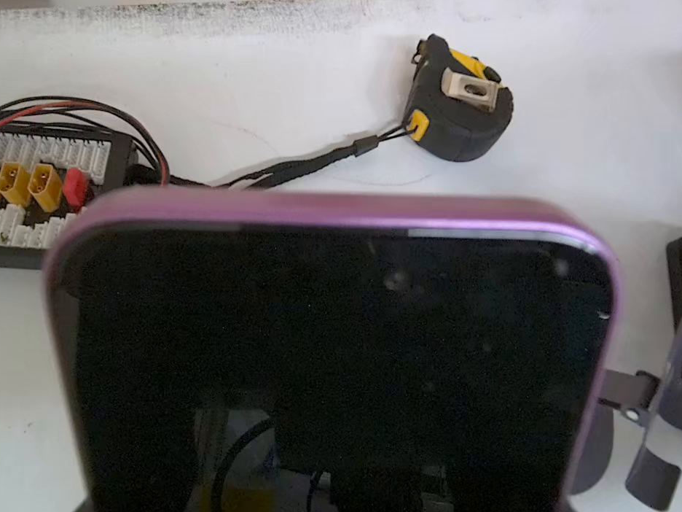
(1) How do I get the tape measure @ (460,101) to the location of the phone @ (412,319)? Answer in camera directions: left/right, up/down, forward/back.
Solution: 69 mm to the left, then 80 mm down, then 228 mm back
(2) I'm curious, is the tape measure @ (460,101) wider than 40 mm? (Y/N)
Solution: Y
